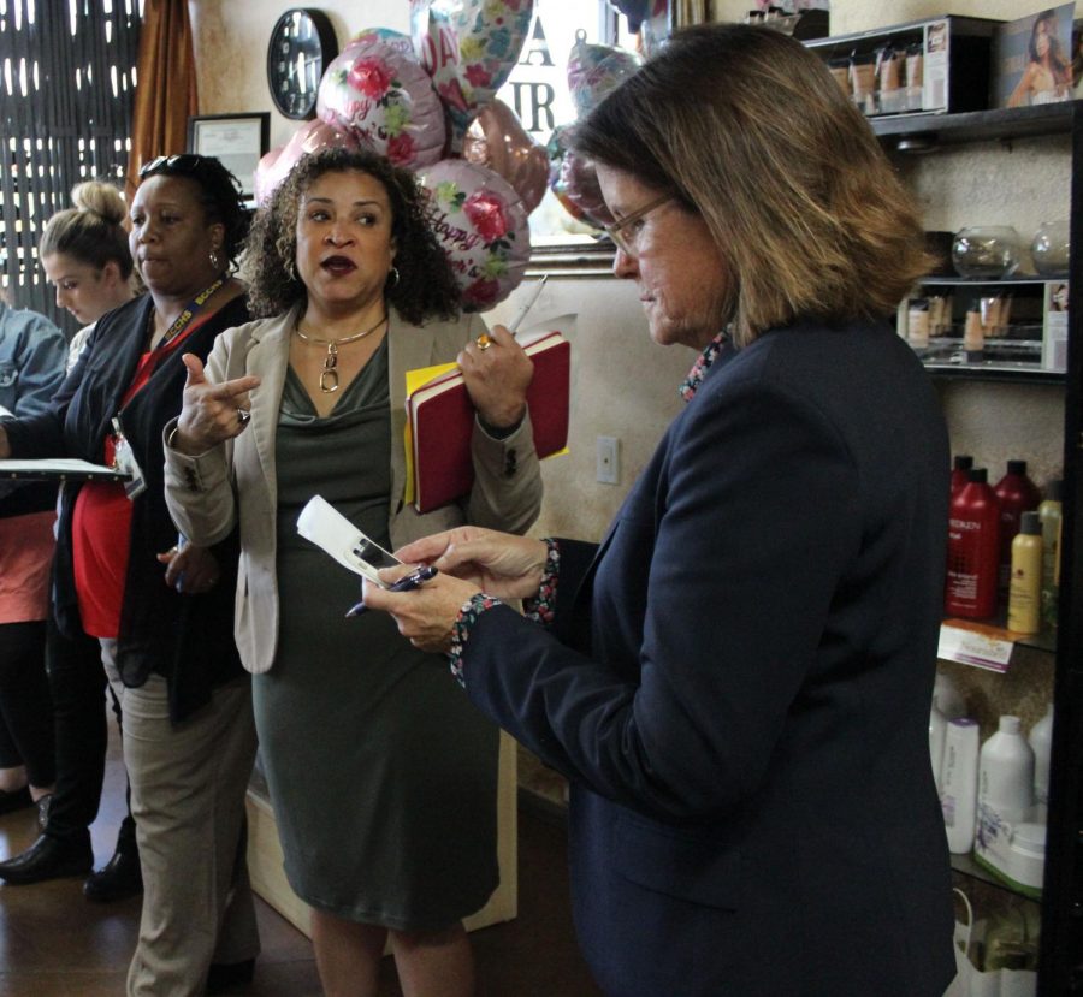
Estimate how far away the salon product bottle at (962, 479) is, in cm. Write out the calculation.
Opposite edges: (960, 454), (953, 498)
Actual span ≈ 7.7 cm
Span in pixels = √((960 - 953)² + (498 - 454)²) = 45 px
Focal length ≈ 1230 px
Distance = focal length · actual span / span in pixels = 1230 · 7.7 / 45 = 210.5 cm
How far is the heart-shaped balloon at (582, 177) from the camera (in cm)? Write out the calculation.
Opposite edges: (559, 126), (595, 229)
Actual span ≈ 22.8 cm
Span in pixels = √((595 - 559)² + (229 - 126)²) = 109 px
Distance = focal length · actual span / span in pixels = 1230 · 22.8 / 109 = 257.3 cm
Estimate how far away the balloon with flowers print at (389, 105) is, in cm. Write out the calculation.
Opposite edges: (325, 71), (446, 144)
Actual span ≈ 29.7 cm
Span in pixels = √((446 - 325)² + (144 - 71)²) = 141 px
Distance = focal length · actual span / span in pixels = 1230 · 29.7 / 141 = 259.1 cm
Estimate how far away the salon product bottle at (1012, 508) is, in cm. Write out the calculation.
Opposite edges: (999, 480), (1004, 606)
Actual span ≈ 21.9 cm
Span in pixels = √((1004 - 999)² + (606 - 480)²) = 126 px
Distance = focal length · actual span / span in pixels = 1230 · 21.9 / 126 = 213.8 cm
